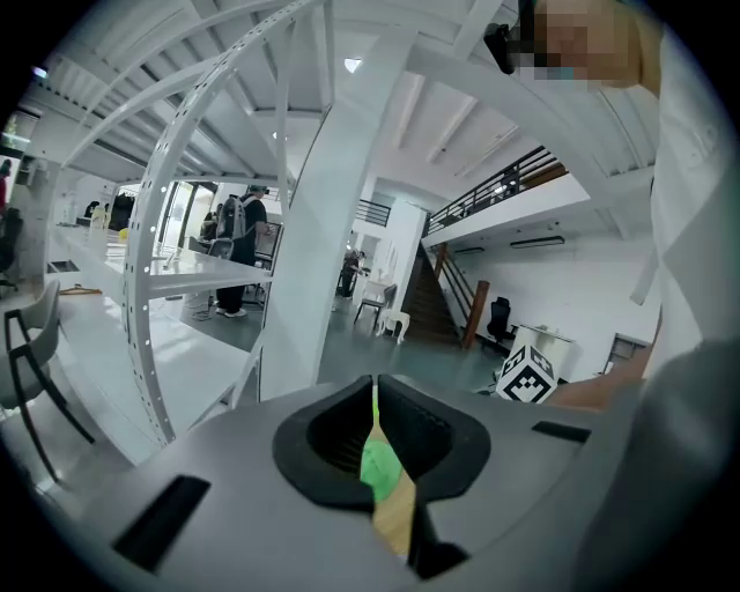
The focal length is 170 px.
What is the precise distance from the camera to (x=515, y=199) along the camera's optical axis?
6.955 ft

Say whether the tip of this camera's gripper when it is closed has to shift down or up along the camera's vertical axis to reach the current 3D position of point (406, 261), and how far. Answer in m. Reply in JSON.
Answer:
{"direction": "up", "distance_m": 0.520}

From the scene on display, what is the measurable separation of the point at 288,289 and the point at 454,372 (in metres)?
1.977

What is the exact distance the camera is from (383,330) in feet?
8.481

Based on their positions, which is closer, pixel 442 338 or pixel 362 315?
pixel 442 338

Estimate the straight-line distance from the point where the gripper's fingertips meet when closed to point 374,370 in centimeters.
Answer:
160.9

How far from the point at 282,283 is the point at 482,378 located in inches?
88.64

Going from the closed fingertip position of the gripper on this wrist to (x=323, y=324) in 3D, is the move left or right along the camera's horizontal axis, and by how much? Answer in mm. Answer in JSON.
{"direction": "left", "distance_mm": 193}

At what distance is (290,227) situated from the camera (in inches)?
22.37

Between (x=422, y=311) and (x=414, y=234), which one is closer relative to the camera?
(x=414, y=234)

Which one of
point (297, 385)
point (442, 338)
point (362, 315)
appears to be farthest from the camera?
point (362, 315)

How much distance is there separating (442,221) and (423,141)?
2.717 metres

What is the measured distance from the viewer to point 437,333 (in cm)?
295.7

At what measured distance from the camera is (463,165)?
478.7 cm

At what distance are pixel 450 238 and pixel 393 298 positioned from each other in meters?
2.559

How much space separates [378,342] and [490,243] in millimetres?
3695

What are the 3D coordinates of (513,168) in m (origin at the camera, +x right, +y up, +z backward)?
(2.694, 2.370, -2.313)

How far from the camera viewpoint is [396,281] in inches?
112.27

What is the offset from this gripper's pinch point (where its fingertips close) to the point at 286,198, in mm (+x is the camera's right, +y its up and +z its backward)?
(-327, 406, -453)

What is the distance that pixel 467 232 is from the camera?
339.9cm

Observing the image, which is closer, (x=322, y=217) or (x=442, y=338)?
(x=322, y=217)

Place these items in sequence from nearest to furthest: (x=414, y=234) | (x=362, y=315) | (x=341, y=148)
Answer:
(x=341, y=148)
(x=414, y=234)
(x=362, y=315)

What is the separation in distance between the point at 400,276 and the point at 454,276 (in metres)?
1.683

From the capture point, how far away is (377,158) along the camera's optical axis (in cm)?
497.8

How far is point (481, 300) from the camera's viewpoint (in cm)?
272.9

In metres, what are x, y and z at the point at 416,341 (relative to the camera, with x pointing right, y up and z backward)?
(0.706, -0.771, -2.632)

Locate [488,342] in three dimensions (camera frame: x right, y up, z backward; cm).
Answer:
(258.7, -111.4, -336.4)
